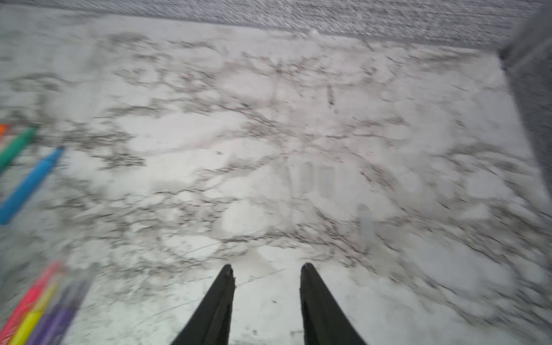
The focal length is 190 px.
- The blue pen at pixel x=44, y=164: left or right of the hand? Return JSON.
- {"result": "left"}
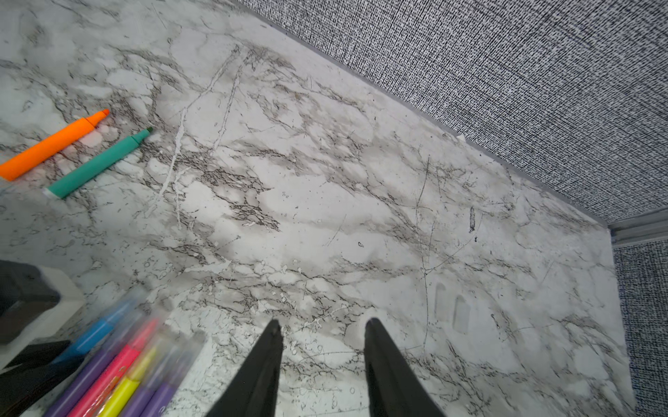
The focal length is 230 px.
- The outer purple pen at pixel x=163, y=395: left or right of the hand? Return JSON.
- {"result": "left"}
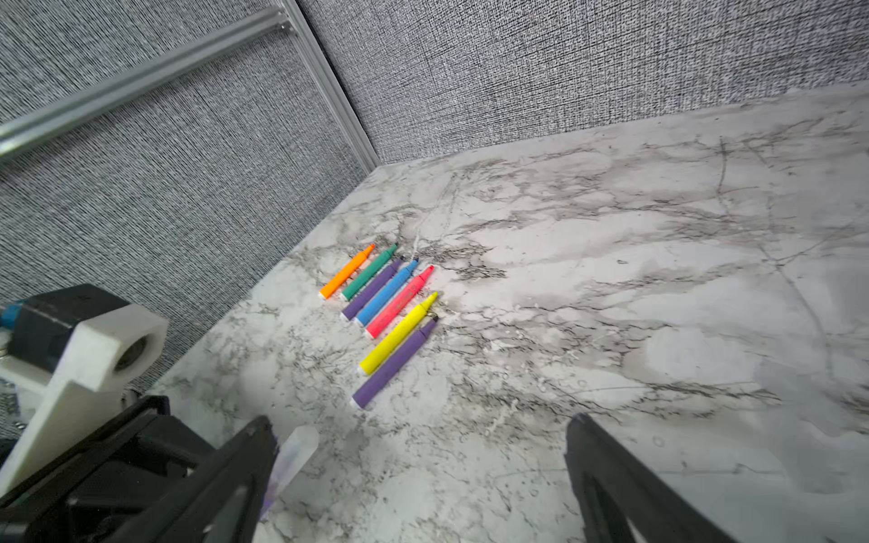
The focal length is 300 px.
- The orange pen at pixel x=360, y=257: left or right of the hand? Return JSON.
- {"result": "left"}
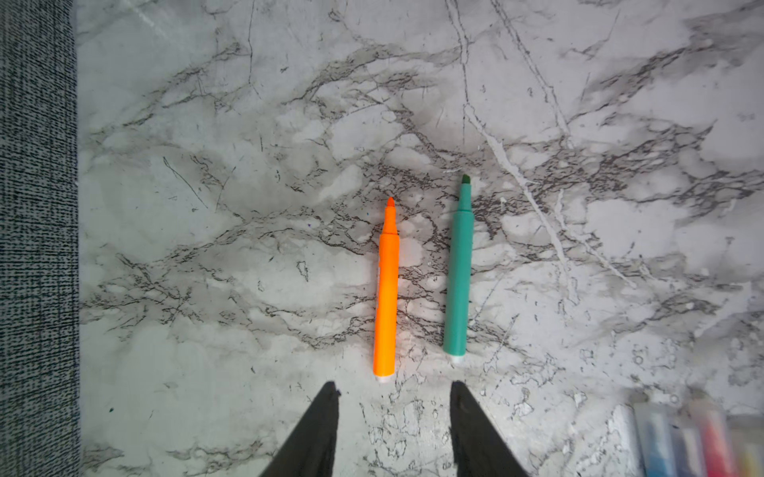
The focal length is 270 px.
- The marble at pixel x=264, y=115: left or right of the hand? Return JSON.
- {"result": "left"}
